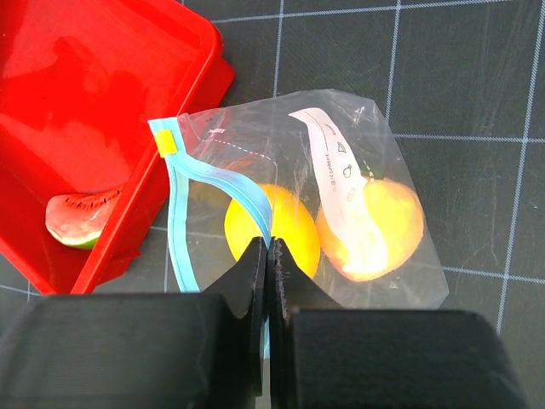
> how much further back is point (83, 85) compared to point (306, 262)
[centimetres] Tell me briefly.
Around 14.8 cm deeper.
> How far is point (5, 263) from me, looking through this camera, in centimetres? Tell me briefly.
44.1 cm from the camera.
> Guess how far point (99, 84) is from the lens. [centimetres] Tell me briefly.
About 37.8 cm.
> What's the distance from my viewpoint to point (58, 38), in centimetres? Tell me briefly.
Looks like 39.3 cm.
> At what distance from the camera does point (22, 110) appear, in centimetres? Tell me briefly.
I'd say 41.7 cm.
